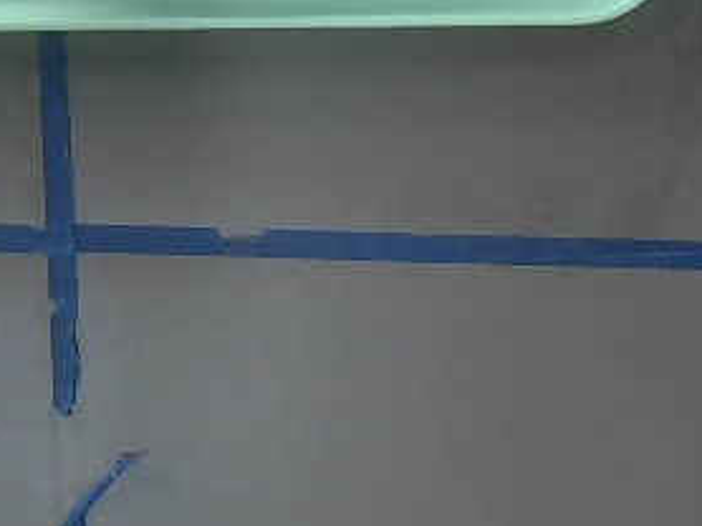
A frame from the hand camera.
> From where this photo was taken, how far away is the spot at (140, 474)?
Approximately 42.6 centimeters.
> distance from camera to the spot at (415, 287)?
Approximately 40.3 centimeters.
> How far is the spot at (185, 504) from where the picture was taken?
Approximately 42.6 centimeters.
